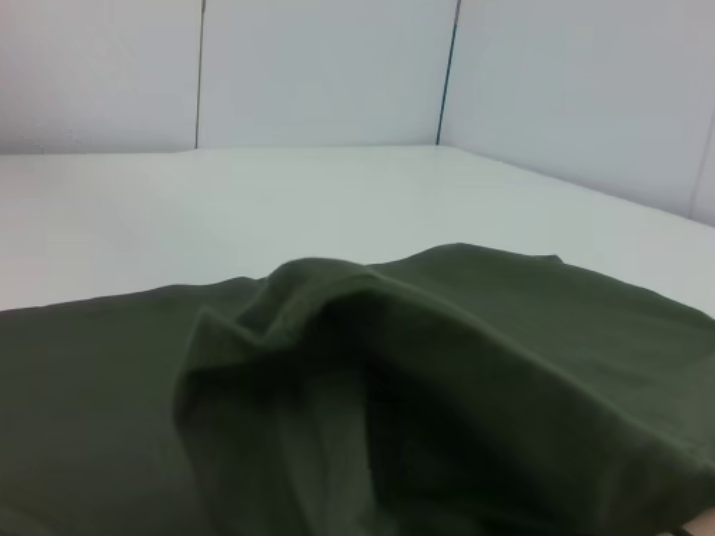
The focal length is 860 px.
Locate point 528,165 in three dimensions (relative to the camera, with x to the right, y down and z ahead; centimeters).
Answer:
(21.9, -13.3, 113.2)

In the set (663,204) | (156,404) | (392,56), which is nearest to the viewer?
(156,404)

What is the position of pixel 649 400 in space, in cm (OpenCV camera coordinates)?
(15.8, 7.2, 48.1)

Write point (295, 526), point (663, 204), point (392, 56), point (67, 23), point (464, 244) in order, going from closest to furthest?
1. point (295, 526)
2. point (464, 244)
3. point (67, 23)
4. point (663, 204)
5. point (392, 56)

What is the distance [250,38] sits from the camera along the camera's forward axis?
3.311 feet

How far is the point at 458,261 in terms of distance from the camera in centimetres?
69.6

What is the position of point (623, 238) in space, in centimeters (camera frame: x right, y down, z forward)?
(25.2, -2.7, 84.2)

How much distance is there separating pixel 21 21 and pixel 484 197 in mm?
506

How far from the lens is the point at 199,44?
38.23 inches

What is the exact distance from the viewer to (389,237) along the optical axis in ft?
2.46

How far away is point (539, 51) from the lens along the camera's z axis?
3.606 ft

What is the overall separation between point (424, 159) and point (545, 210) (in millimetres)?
233

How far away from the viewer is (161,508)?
1.096ft

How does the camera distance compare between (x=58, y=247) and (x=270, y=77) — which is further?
(x=270, y=77)

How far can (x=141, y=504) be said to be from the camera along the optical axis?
33.4 cm

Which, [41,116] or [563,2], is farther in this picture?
[563,2]

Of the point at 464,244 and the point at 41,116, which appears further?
the point at 41,116

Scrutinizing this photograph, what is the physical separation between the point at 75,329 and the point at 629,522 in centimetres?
30.8

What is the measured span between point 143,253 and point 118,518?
33.4 cm

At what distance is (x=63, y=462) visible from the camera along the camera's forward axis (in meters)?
0.36

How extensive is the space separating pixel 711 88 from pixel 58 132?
68.6cm

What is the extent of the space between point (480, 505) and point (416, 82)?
2.951ft

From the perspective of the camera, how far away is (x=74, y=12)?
87.8 centimetres
